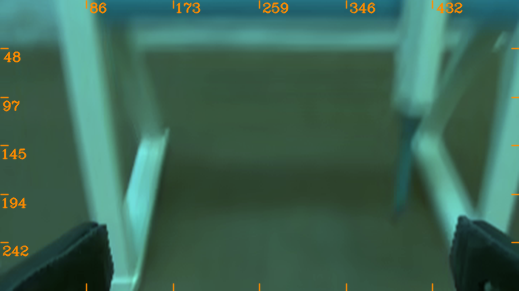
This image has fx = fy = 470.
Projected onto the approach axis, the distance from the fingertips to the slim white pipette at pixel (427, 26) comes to 0.177 m.
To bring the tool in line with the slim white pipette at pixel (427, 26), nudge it right.
